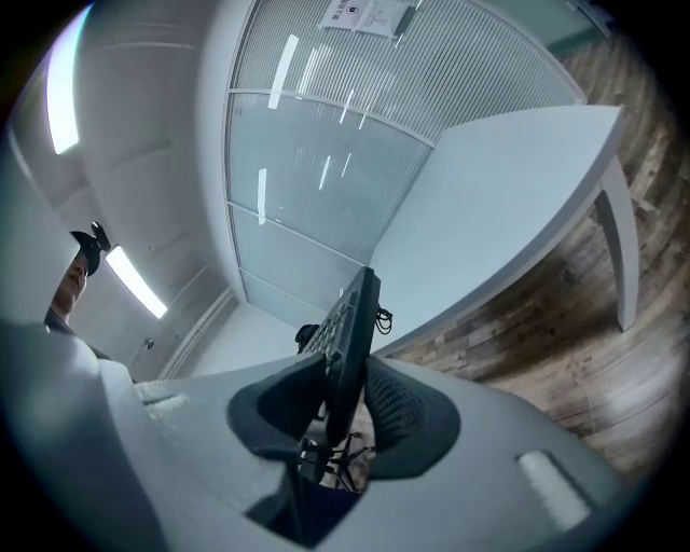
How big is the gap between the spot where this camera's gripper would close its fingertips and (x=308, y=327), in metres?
1.54

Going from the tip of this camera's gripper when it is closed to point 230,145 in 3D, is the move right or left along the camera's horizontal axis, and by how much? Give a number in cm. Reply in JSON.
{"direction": "left", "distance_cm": 99.8}

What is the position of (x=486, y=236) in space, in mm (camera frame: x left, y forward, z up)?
(-227, 207, 60)

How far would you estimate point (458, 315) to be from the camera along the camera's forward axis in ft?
0.82

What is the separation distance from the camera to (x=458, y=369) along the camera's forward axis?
799 millimetres

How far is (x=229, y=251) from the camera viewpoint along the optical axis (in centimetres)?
209.1

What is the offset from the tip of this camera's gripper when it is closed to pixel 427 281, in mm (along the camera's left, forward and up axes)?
(-192, 233, 36)

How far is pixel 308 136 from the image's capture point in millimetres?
901

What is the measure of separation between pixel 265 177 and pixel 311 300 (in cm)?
159.4

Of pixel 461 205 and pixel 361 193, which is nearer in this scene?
pixel 461 205

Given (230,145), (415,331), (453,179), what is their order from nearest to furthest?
(415,331), (453,179), (230,145)

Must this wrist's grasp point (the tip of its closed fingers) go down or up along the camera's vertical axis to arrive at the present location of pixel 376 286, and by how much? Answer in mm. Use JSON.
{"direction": "up", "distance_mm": 44}

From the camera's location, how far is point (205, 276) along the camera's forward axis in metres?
2.63

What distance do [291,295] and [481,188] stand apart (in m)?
2.38

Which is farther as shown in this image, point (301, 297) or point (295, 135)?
point (301, 297)

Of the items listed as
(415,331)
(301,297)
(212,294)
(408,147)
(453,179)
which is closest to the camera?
(415,331)

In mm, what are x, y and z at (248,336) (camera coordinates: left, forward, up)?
(1885, 2833, -1238)

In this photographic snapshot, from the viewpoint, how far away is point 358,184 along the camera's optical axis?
1.05m

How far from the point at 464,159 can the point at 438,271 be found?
0.38m

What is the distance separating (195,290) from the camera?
248.5 cm

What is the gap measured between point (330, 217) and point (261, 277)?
5.122 feet

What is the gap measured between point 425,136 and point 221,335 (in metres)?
4.12

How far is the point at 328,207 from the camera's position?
1.24 metres

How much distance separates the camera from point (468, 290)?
209 millimetres

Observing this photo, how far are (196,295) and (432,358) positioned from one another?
12.684 feet

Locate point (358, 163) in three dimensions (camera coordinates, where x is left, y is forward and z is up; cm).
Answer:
(-9.5, 95.5, 73.4)

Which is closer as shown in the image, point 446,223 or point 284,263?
point 446,223
